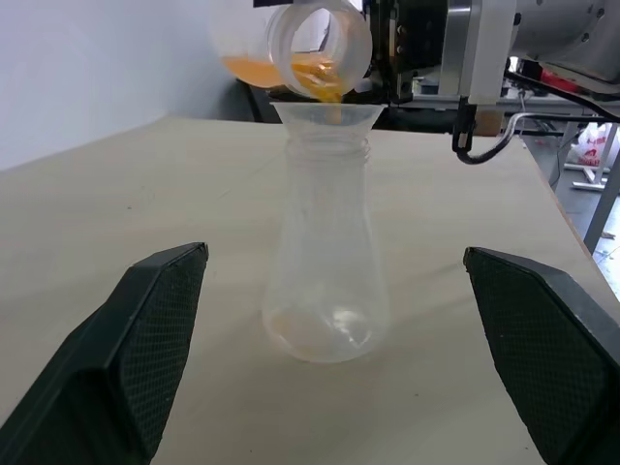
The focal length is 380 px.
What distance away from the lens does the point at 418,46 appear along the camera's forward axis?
19.8cm

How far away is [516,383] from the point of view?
78 millimetres

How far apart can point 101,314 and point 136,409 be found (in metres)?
0.017

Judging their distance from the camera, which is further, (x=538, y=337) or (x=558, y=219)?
(x=558, y=219)

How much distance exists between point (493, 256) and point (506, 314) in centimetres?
1.4

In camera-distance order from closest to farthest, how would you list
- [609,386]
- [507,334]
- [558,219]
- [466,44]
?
[609,386]
[507,334]
[466,44]
[558,219]

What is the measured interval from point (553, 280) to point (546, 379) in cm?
1.8

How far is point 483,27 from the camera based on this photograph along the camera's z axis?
16.7 cm

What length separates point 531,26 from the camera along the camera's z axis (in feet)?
0.730

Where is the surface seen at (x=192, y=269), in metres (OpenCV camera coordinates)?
(-0.028, 0.009, 0.091)

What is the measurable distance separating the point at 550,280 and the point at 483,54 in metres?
0.140

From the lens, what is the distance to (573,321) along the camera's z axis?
0.063 meters

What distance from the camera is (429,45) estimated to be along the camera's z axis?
0.644 ft

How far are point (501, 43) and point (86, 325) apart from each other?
0.629 ft

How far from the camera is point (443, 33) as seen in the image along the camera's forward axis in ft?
0.624

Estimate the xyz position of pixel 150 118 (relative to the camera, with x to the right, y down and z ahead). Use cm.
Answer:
(-34.2, -24.7, 81.2)

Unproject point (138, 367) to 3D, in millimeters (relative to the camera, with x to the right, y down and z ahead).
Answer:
(-29, 22, 63)

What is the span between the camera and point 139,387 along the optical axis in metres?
0.063

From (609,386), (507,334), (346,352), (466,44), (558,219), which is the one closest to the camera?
(609,386)

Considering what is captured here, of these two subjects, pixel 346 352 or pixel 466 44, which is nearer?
pixel 466 44

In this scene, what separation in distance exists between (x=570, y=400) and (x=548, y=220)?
43.1cm

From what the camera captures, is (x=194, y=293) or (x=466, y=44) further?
(x=466, y=44)

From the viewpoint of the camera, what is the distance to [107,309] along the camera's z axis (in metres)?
0.064
